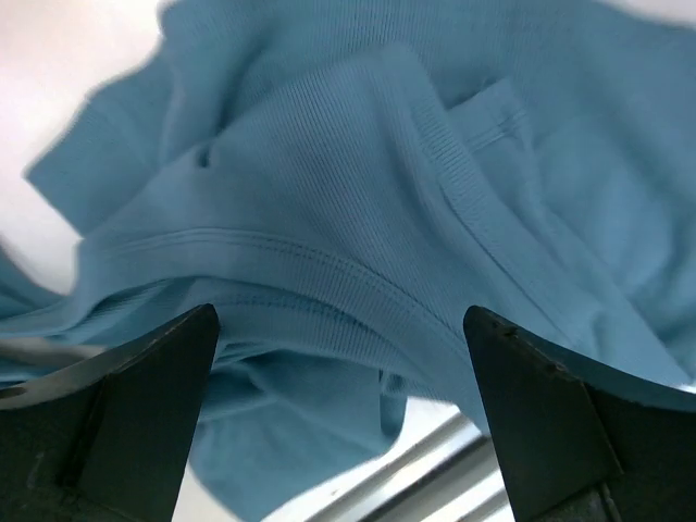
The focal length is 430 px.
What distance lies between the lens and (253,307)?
153mm

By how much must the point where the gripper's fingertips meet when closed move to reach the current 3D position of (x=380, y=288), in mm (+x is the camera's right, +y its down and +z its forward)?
(13, -10, 9)

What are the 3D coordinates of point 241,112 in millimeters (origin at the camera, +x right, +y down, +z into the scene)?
(-42, -60, 166)

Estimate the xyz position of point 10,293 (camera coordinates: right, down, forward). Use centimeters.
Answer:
(-16.0, 1.3, 19.7)

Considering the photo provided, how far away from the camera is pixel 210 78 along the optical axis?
0.518 feet

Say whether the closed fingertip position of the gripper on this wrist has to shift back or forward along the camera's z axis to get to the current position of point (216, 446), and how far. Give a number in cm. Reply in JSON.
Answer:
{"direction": "forward", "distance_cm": 3.4}

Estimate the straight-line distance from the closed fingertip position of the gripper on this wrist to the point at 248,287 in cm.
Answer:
3.6

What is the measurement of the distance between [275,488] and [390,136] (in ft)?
0.536

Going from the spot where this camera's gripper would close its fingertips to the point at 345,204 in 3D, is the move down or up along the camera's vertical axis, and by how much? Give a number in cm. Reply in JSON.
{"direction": "up", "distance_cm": 4.1}

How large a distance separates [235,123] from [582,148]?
0.462ft

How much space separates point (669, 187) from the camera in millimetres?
179

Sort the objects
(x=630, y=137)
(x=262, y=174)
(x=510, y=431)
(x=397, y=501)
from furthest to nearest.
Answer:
1. (x=397, y=501)
2. (x=630, y=137)
3. (x=262, y=174)
4. (x=510, y=431)

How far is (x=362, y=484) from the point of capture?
0.685 feet

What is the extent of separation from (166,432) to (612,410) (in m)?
0.102

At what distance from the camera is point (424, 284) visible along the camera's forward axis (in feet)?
0.520

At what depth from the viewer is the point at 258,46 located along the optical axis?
160mm

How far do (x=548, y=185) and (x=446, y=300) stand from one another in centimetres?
6.9

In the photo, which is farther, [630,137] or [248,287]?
[630,137]

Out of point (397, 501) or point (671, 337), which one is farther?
point (397, 501)

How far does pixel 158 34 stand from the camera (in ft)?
0.601

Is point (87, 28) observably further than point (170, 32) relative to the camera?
Yes

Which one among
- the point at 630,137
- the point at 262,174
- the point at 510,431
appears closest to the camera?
the point at 510,431

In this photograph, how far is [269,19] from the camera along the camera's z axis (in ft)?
0.510

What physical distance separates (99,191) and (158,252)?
58 mm

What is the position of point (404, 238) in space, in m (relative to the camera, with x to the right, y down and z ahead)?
(0.020, -0.010, 0.157)

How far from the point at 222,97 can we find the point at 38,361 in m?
0.157

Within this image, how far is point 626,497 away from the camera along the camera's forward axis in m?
0.069
